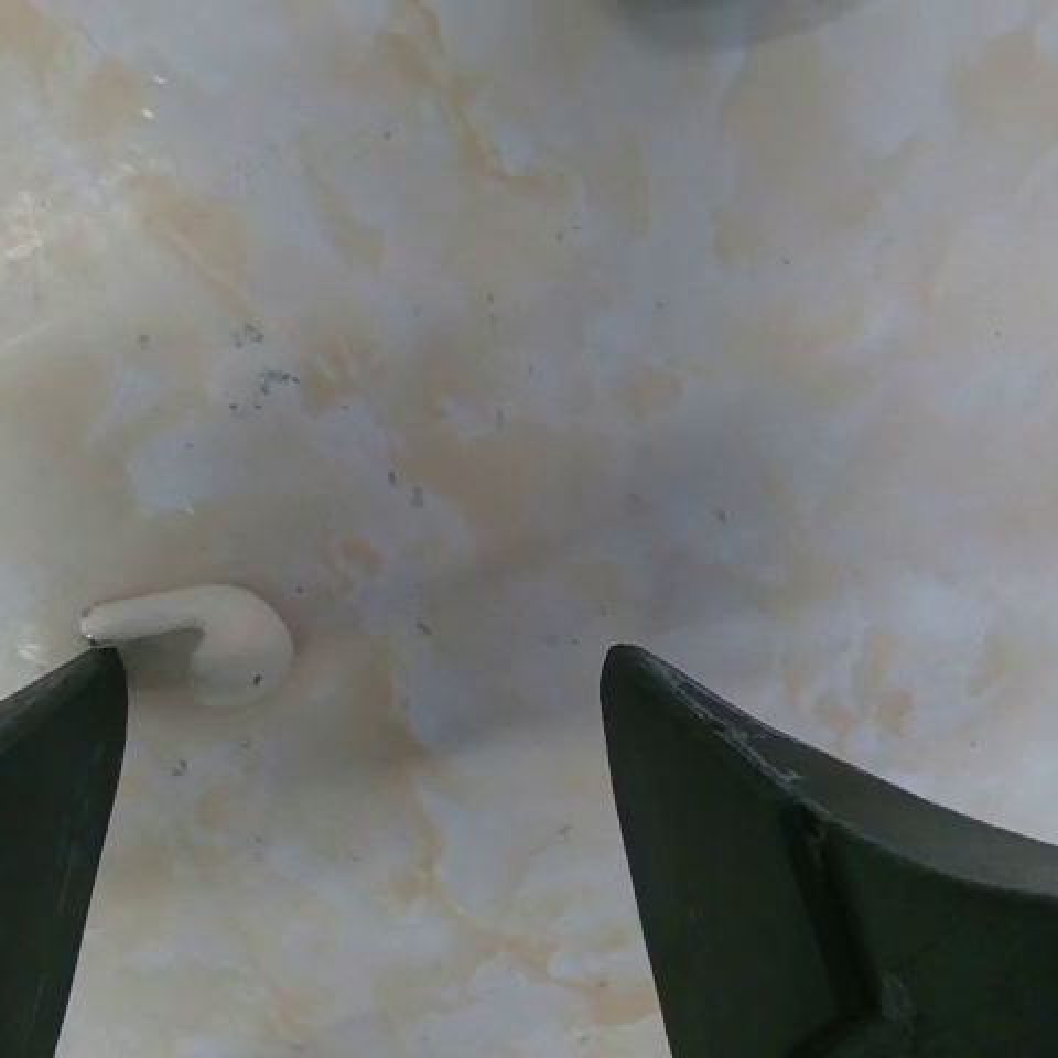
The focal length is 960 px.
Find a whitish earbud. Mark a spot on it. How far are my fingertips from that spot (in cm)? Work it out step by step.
Where the fingertips would meet: at (363, 667), depth ≈ 14.9 cm
Whitish earbud: at (241, 655), depth ≈ 15.3 cm
Forward = object depth - fingertip depth = 15.3 - 14.9 = 0.4 cm
Right of the fingertips ≈ -2.0 cm
Down from the fingertips ≈ -0.1 cm
Straight-line distance = √(forward² + right² + down²) = √(0.4² + (-2.0)² + (-0.1)²) = 2.0 cm
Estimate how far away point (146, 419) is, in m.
0.139
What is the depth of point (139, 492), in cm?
14.2
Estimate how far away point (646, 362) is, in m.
0.143
